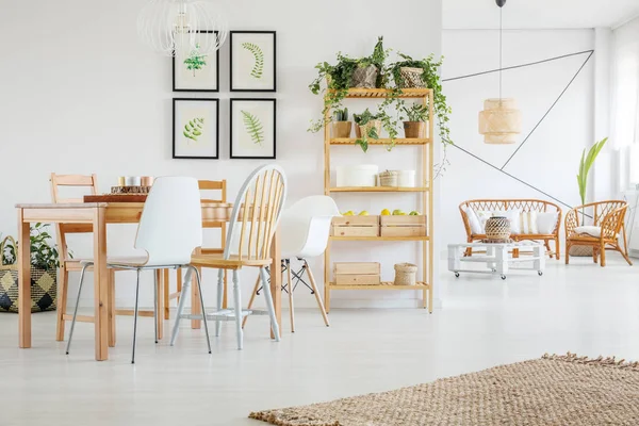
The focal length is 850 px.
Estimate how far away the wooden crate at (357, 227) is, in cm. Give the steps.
Opposite edges: (331, 226), (379, 226)
Actual span ≈ 31.4 cm
Span in the image = 379 − 331 = 48 px
Depth = focal length × actual span ÷ span in the image = 850 × 31.4 ÷ 48 = 556.0 cm
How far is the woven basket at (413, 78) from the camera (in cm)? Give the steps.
Opposite edges: (400, 82), (425, 82)
Actual span ≈ 16.4 cm
Span in the image = 425 − 400 = 25 px
Depth = focal length × actual span ÷ span in the image = 850 × 16.4 ÷ 25 = 557.6 cm
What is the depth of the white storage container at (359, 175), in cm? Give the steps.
Opposite edges: (335, 173), (378, 173)
Actual span ≈ 27.9 cm
Span in the image = 378 − 335 = 43 px
Depth = focal length × actual span ÷ span in the image = 850 × 27.9 ÷ 43 = 551.5 cm
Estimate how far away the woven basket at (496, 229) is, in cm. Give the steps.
Opposite edges: (497, 216), (497, 242)
Actual span ≈ 26.8 cm
Span in the image = 242 − 216 = 26 px
Depth = focal length × actual span ÷ span in the image = 850 × 26.8 ÷ 26 = 876.2 cm
